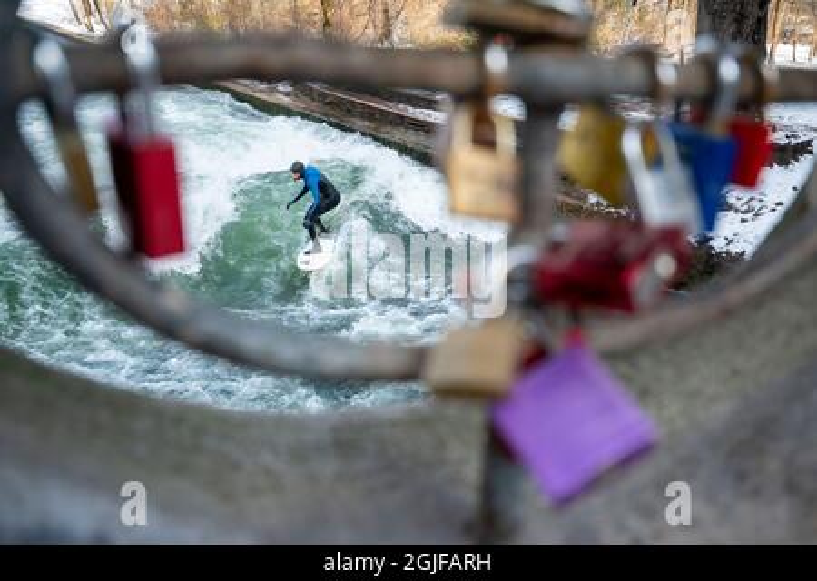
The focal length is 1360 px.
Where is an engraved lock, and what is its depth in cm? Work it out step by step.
Position in the image: (146, 158)
Edge pixels: (133, 26), (155, 256)
Size in the image = sqrt((155 - 133)^2 + (256 - 26)^2) = 231 px
Actual size: about 7.9 cm
Distance = focal length * actual size / size in the image = 1360 * 7.9 / 231 = 46.5 cm
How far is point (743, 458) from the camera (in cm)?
63.9
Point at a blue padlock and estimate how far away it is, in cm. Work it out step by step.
Position in the image: (712, 144)
Edge pixels: (703, 227), (725, 55)
Size in the image = sqrt((725 - 703)^2 + (227 - 55)^2) = 173 px
Actual size: about 6.6 cm
Distance = focal length * actual size / size in the image = 1360 * 6.6 / 173 = 51.9 cm
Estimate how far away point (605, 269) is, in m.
0.468
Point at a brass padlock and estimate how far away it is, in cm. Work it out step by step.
Position in the image: (66, 122)
Edge pixels: (46, 39), (89, 213)
Size in the image = sqrt((89 - 46)^2 + (213 - 39)^2) = 179 px
Actual size: about 5.9 cm
Distance = focal length * actual size / size in the image = 1360 * 5.9 / 179 = 44.8 cm
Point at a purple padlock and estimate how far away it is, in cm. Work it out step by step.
Position in the image: (570, 422)
Edge pixels: (492, 413), (656, 433)
Size in the image = sqrt((656 - 492)^2 + (433 - 413)^2) = 165 px
Actual size: about 5.9 cm
Distance = focal length * actual size / size in the image = 1360 * 5.9 / 165 = 48.6 cm
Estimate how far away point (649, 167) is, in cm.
51.0
